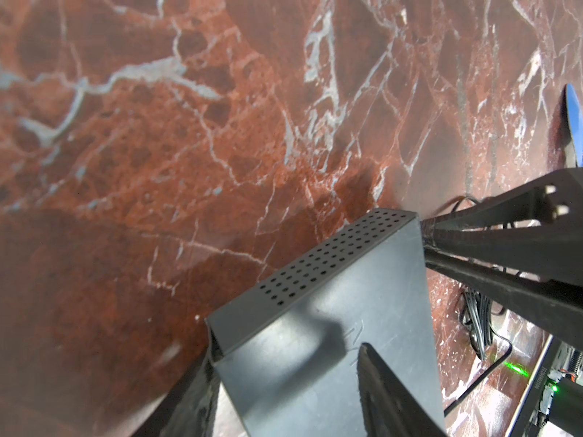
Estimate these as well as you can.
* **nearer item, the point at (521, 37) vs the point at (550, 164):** The point at (521, 37)
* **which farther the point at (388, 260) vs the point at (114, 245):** The point at (388, 260)
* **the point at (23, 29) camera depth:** 2 inches
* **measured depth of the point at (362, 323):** 4 inches
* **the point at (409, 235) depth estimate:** 4 inches
